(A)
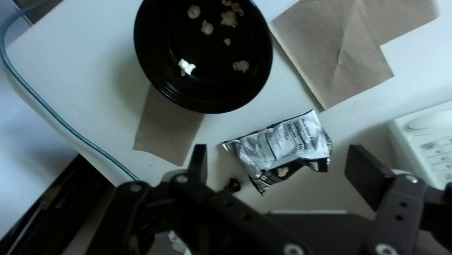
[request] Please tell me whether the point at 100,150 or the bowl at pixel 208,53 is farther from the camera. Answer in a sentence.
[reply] The point at 100,150 sits farther back.
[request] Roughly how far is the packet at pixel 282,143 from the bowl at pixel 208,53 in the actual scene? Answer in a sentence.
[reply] That's roughly 0.18 meters.
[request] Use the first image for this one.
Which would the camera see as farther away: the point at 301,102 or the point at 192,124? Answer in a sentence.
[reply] I think the point at 192,124.
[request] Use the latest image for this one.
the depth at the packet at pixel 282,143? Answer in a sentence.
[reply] The camera is 0.42 meters from the packet at pixel 282,143.
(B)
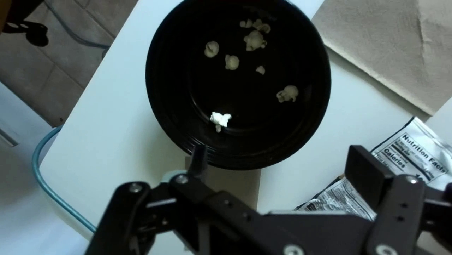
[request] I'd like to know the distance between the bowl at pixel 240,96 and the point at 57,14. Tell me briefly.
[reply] About 1.28 meters, straight-line.
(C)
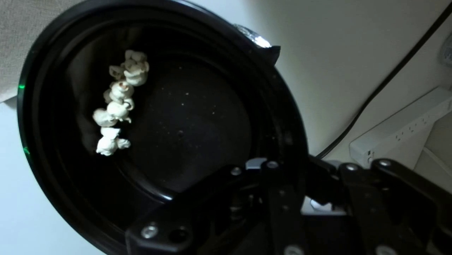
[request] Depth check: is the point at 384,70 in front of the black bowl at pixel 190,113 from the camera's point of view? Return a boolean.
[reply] False
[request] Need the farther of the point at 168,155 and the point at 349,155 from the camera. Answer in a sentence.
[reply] That's the point at 349,155.
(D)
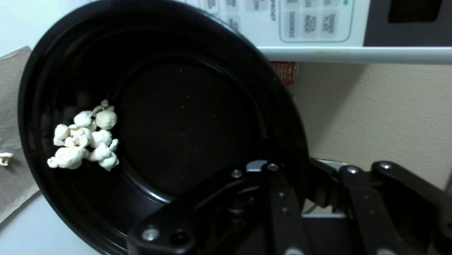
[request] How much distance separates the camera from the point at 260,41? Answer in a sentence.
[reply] The depth is 0.19 meters.
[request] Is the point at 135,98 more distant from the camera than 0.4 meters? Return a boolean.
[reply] False
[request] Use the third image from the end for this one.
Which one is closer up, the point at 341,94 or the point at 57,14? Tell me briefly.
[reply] The point at 341,94, it seems.
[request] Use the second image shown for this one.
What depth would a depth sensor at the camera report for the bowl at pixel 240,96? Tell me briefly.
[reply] About 0.31 meters from the camera.
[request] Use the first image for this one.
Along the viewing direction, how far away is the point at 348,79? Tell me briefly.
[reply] Roughly 0.38 meters.
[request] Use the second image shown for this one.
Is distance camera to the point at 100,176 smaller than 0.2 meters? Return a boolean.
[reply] False
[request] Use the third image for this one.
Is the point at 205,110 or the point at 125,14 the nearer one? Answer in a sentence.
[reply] The point at 125,14 sits closer.
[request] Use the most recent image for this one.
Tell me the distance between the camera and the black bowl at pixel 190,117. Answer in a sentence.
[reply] The camera is 0.19 meters from the black bowl at pixel 190,117.
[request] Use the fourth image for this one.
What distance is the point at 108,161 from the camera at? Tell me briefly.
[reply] Maybe 0.20 meters.
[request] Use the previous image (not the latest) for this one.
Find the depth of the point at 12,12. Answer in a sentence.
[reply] I'd say 0.19 meters.
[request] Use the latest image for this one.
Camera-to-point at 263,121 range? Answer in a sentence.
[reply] It's about 0.16 meters away.
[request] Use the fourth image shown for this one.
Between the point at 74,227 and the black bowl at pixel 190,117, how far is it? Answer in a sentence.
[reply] I get 0.11 meters.
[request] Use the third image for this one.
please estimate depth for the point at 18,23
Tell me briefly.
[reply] Approximately 0.20 meters.
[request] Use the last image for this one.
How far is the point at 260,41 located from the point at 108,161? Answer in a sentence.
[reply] It's about 0.14 meters.
